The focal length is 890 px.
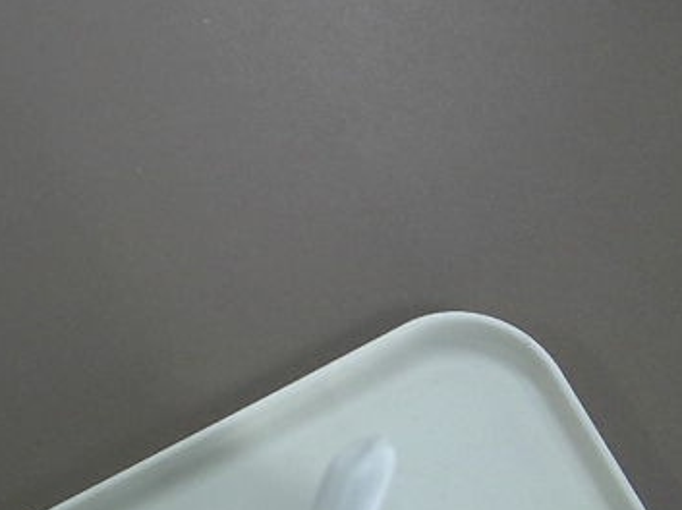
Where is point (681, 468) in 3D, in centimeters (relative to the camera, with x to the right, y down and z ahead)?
(10.3, 6.5, 28.6)

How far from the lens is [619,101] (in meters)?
0.318

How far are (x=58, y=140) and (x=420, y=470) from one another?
16.8 cm

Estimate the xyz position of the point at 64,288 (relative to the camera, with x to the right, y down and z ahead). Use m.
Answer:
(-0.094, 0.012, 0.297)

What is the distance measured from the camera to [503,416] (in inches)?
11.26

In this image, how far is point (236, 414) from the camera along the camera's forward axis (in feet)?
0.920

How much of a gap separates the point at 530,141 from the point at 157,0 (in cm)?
14.4

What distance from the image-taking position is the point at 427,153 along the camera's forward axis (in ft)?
1.024

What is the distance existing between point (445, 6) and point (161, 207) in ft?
0.409

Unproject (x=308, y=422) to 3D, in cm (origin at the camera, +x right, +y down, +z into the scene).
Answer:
(-1.1, 5.3, 28.4)

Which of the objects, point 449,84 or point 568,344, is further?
point 449,84

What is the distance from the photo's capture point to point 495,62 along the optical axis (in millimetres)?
321

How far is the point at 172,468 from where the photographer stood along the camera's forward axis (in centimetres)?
27.8

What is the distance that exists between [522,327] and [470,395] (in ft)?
0.094

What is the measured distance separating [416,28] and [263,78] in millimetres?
57

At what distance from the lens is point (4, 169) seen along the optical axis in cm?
30.9

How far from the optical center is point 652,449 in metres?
0.288

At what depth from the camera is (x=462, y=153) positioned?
31.2 cm

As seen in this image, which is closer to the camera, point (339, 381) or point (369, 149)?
point (339, 381)

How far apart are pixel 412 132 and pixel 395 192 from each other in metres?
0.023

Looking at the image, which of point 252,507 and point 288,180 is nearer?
point 252,507
